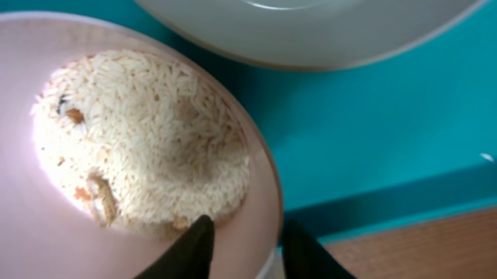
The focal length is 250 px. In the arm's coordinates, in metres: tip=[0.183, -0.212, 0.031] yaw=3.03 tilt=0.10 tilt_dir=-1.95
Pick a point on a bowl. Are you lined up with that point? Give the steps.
Bowl: at (56, 246)
Going straight down, the gripper lands at: (245, 193)
Error right in the picture ≈ -0.091 m
Error up in the picture ≈ -0.026 m
Picture right, in the arm's axes = (cos(yaw), sin(yaw)) = (cos(3.03), sin(3.03)) = (-0.994, 0.111)
Picture up, in the arm's axes = (-sin(yaw), cos(yaw)) = (-0.111, -0.994)
Move = error right × picture right + error up × picture up = -0.091 × (-0.994, 0.111) + (-0.026) × (-0.111, -0.994) = (0.093, 0.016) m
New position = tip + move = (0.183, -0.212) + (0.093, 0.016) = (0.276, -0.196) m
Distance to move = √(0.093² + 0.016²) = 0.094 m
Lined up (within 0.02 m)? 0.094 ≥ 0.02, so no
